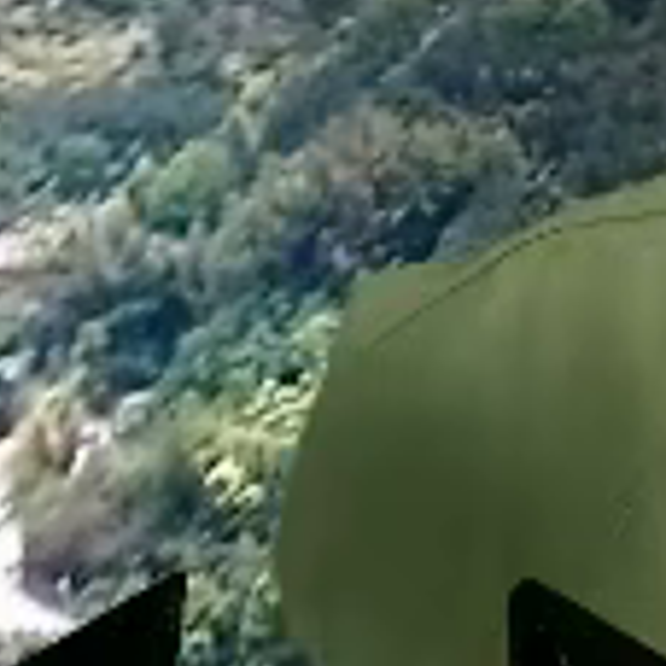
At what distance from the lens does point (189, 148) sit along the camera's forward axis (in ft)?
0.77

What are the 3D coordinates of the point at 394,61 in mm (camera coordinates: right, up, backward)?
(10, 47, -242)

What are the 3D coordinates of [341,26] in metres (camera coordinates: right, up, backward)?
(0.002, 0.053, -0.244)

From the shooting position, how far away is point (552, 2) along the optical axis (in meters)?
0.25

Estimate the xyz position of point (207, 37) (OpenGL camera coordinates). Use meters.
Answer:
(-0.021, 0.050, -0.241)

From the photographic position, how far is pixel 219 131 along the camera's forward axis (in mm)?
236

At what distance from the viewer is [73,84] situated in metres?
0.24

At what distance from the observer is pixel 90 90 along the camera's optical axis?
237 millimetres

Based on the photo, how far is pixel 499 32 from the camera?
0.813 feet

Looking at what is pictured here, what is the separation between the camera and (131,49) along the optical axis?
240 mm

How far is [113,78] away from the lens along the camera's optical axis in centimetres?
23.8

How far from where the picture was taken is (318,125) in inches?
9.35
